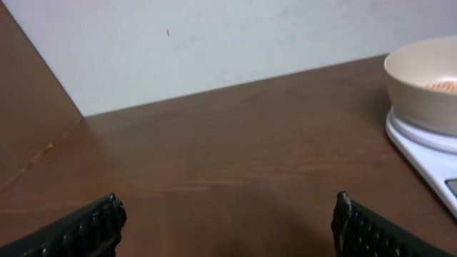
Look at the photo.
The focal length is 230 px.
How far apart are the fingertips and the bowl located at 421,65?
37.8 centimetres, roughly.
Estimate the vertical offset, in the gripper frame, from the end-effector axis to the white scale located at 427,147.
The gripper should go 6.5 centimetres down.
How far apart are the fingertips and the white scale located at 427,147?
28.8 centimetres, roughly.
